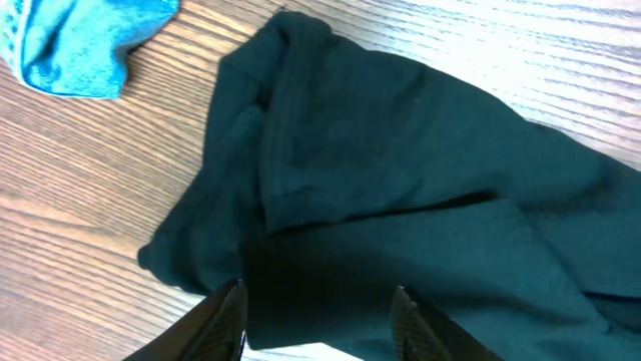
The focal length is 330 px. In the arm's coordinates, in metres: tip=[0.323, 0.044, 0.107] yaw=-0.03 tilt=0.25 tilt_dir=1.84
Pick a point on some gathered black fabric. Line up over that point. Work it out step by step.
Gathered black fabric: pixel (379, 184)
Spot straight below the gripper: (332, 202)
Error right in the picture ≈ 0.027 m
Error up in the picture ≈ 0.011 m
Picture right, in the arm's axes = (cos(yaw), sin(yaw)) = (cos(-0.03), sin(-0.03)) = (1.000, -0.030)
Picture up, in the arm's axes = (-sin(yaw), cos(yaw)) = (0.030, 1.000)
Move = error right × picture right + error up × picture up = 0.027 × (1.000, -0.030) + 0.011 × (0.030, 1.000) = (0.027, 0.010) m
New position = tip + move = (0.323, 0.044) + (0.027, 0.010) = (0.350, 0.054) m
Length of the move = √(0.027² + 0.010²) = 0.029 m
Lined up already (within 0.02 m)? 0.029 ≥ 0.02, so no
